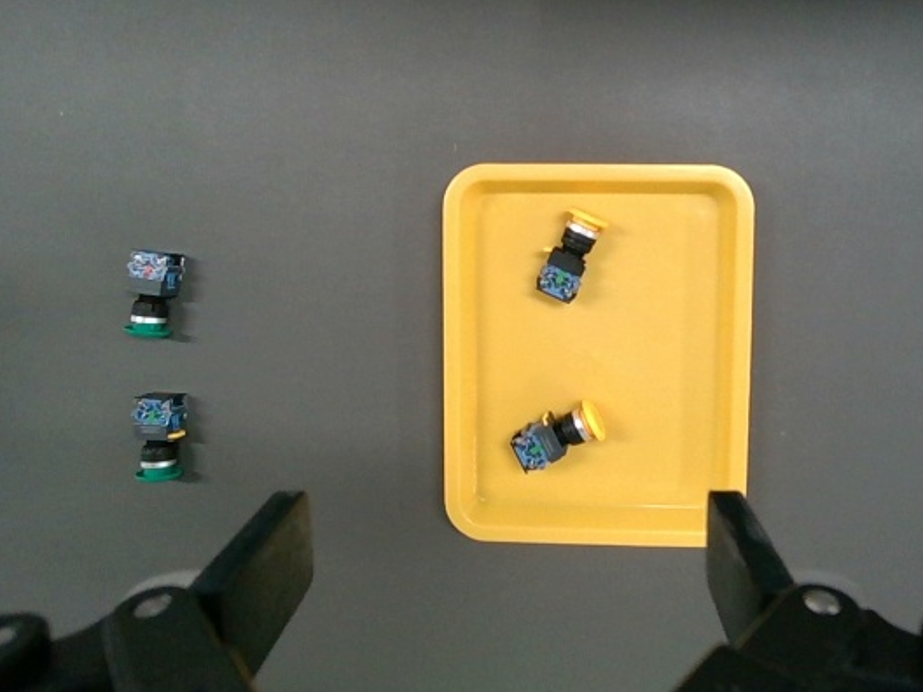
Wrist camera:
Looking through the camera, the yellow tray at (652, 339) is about 0.606 m away.
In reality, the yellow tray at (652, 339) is 0.263 m wide.
